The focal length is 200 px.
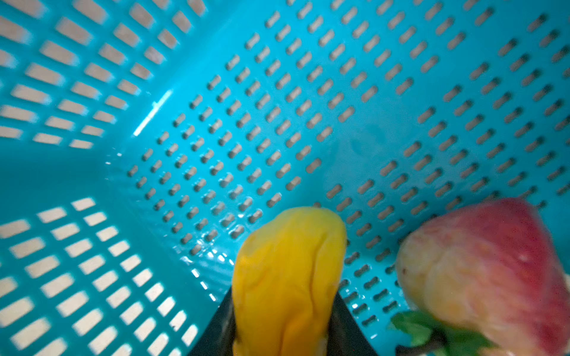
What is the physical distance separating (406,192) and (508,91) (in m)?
0.066

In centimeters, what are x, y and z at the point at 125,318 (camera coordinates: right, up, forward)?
(-8.1, -7.0, 10.4)

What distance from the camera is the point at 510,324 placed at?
0.217ft

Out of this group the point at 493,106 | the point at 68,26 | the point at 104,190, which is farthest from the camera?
the point at 104,190

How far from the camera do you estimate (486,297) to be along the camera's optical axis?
0.228ft

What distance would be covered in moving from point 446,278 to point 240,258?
0.261 ft

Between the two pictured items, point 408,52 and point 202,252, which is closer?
point 408,52

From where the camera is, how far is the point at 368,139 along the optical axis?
4.36 inches

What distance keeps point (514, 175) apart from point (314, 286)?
0.396 ft

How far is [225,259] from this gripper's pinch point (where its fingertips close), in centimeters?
5.0

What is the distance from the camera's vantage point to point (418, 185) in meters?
0.110

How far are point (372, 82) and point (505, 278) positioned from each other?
93 mm

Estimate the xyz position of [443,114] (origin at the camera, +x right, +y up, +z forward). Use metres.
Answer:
(0.084, 0.030, 0.105)

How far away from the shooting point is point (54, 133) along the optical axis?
0.326ft

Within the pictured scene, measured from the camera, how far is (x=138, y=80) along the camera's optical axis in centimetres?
10.8

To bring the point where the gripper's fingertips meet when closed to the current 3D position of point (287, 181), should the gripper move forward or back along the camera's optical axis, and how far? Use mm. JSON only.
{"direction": "forward", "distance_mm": 24}

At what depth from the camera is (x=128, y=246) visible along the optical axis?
0.119m

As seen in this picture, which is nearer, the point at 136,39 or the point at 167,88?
the point at 136,39

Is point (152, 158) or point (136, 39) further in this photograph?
point (152, 158)

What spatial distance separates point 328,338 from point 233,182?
85 millimetres

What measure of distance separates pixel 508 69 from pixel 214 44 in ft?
0.500

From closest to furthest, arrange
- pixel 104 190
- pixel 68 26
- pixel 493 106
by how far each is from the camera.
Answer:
pixel 68 26, pixel 493 106, pixel 104 190

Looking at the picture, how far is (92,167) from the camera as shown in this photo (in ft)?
0.404

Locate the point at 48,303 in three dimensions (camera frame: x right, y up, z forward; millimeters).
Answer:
(-103, -53, 89)

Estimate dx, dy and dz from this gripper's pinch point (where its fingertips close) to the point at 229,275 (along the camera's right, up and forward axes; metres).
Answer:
(-0.033, -0.011, 0.036)

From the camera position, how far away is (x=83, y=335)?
0.300 ft

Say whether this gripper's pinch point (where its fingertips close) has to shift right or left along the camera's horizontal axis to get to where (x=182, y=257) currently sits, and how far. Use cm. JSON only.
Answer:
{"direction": "left", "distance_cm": 6.4}
